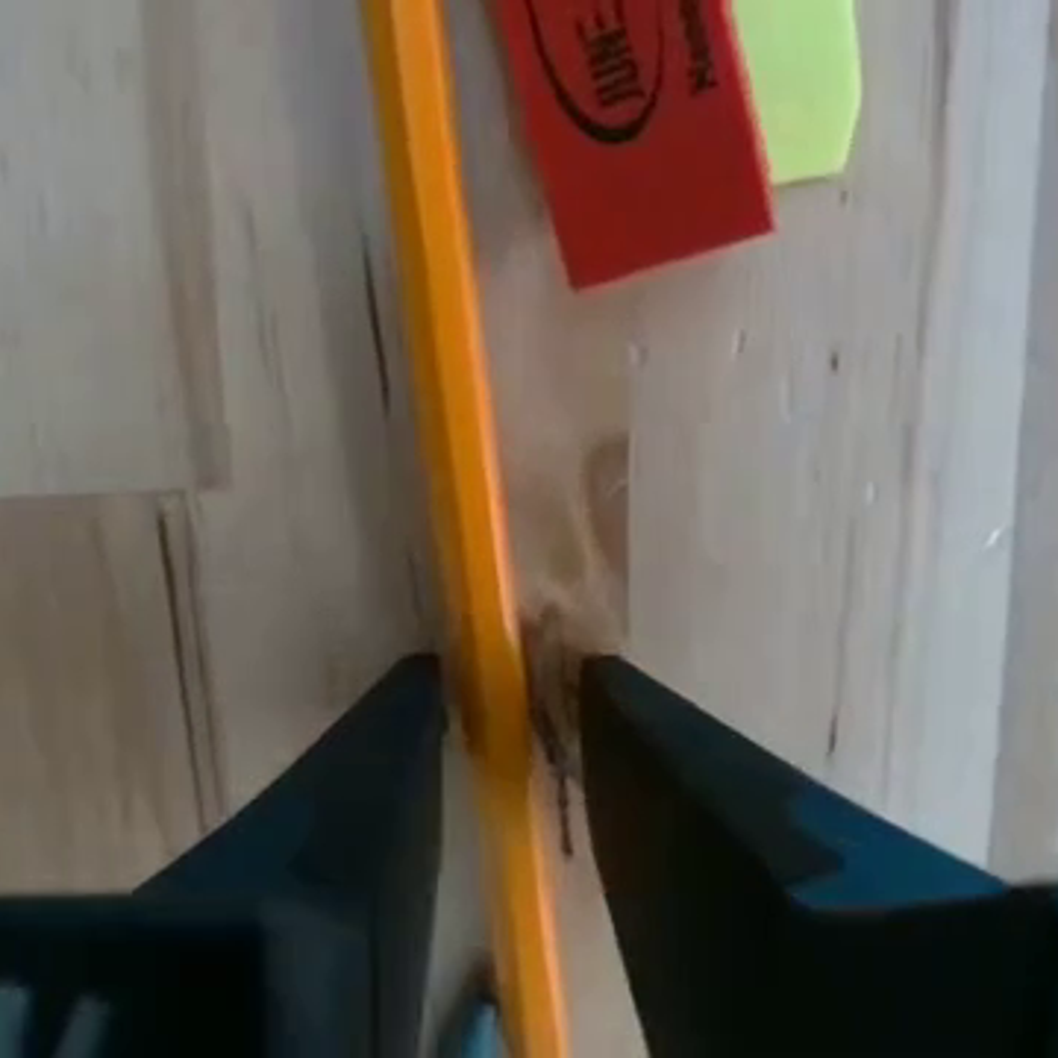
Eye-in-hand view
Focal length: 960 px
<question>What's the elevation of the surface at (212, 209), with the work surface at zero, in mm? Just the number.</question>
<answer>0</answer>
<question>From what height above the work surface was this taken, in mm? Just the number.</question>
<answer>98</answer>
